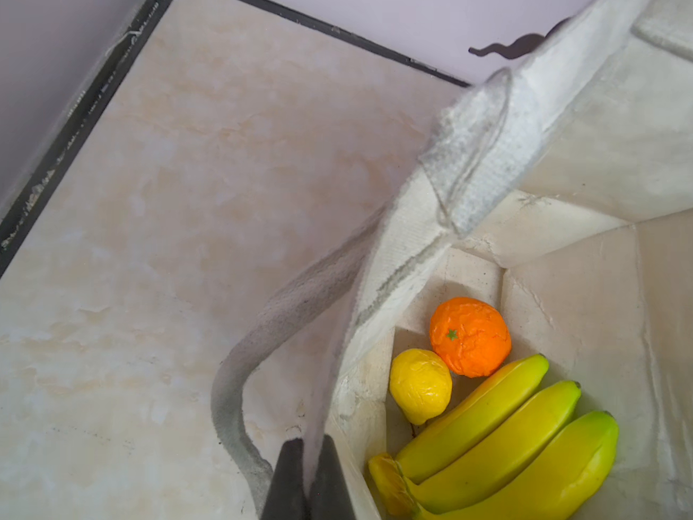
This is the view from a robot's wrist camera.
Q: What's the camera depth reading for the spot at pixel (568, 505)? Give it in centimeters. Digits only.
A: 25.7
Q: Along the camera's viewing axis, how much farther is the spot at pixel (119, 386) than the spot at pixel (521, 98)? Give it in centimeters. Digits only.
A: 18.5
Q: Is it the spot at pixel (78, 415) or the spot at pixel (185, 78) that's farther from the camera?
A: spot at pixel (185, 78)
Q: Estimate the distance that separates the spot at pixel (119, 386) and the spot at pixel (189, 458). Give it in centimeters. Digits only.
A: 8.3
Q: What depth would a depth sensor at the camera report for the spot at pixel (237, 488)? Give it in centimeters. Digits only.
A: 28.8
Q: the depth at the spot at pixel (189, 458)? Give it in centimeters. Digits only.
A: 28.3
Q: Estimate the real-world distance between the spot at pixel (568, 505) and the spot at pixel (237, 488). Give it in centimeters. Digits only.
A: 24.1
